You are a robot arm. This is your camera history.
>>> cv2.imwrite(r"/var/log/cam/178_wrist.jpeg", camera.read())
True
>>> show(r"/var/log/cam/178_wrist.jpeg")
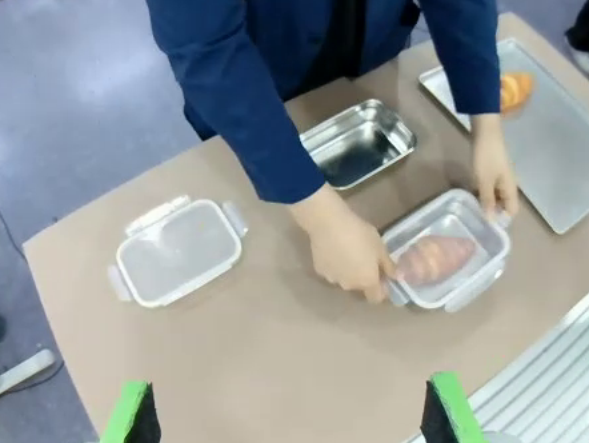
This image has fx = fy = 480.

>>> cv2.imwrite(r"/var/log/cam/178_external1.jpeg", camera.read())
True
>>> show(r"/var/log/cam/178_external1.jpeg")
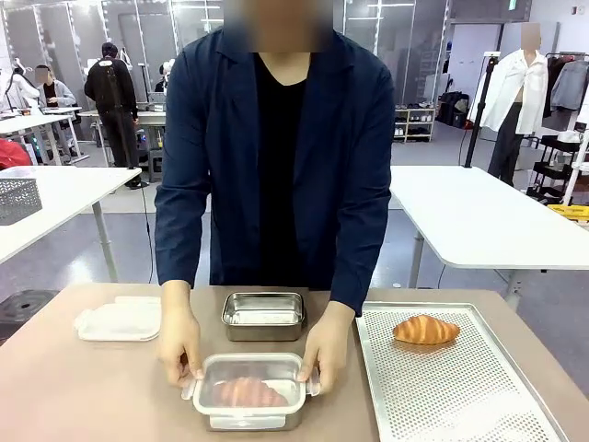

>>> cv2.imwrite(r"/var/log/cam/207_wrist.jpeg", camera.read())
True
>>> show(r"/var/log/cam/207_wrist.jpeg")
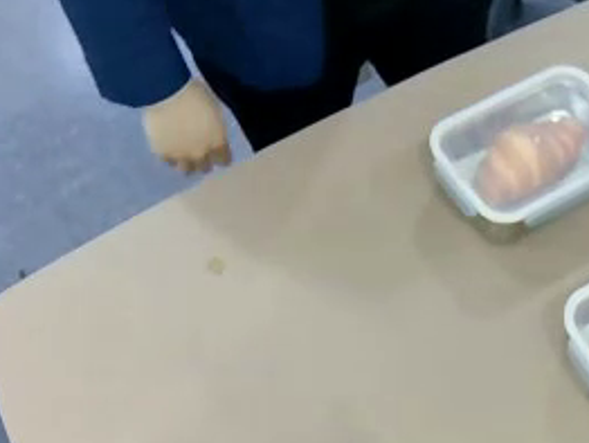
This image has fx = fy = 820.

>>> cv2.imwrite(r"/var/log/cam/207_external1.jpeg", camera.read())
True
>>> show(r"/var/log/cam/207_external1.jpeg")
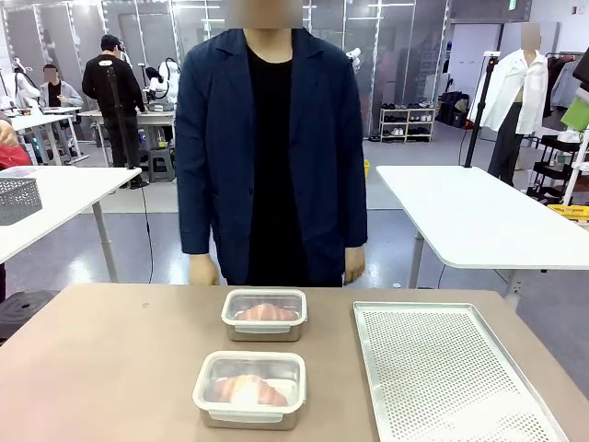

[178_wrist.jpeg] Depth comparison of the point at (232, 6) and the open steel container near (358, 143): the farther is the open steel container near (358, 143).
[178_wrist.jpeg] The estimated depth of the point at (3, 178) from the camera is 1.90 m.
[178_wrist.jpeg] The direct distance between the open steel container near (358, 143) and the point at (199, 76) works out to 0.37 m.
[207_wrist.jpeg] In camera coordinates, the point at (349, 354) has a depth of 0.74 m.
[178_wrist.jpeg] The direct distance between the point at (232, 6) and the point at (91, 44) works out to 2.10 m.
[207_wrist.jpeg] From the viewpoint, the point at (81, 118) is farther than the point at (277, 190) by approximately 1.31 m.
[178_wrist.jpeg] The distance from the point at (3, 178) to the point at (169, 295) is 1.66 m.
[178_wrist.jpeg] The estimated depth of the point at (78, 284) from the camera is 0.73 m.
